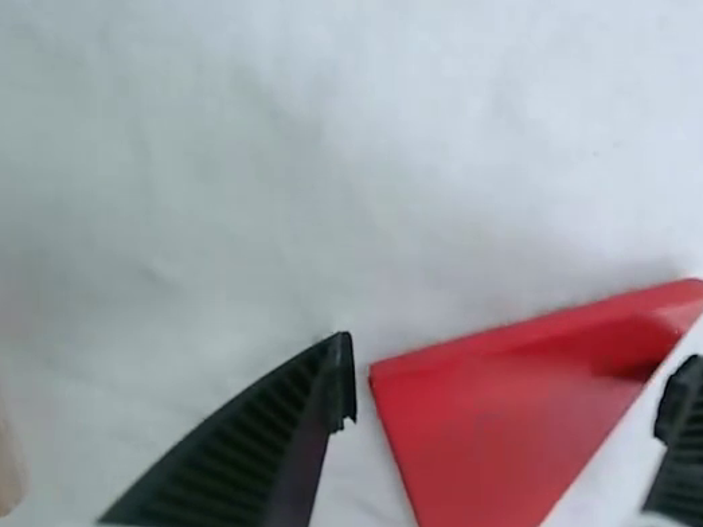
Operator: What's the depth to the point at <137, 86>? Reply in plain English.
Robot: The z-distance from the camera to the point at <137, 86> is 11.9 cm.
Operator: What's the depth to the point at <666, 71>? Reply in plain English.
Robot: The z-distance from the camera to the point at <666, 71> is 10.8 cm.
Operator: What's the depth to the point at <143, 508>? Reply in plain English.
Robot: The z-distance from the camera to the point at <143, 508> is 8.5 cm.
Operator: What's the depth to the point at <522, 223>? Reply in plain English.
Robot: The z-distance from the camera to the point at <522, 223> is 11.8 cm.
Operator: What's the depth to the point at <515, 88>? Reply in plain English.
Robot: The z-distance from the camera to the point at <515, 88> is 11.1 cm.
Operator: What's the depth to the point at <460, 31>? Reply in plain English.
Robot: The z-distance from the camera to the point at <460, 31> is 11.0 cm.
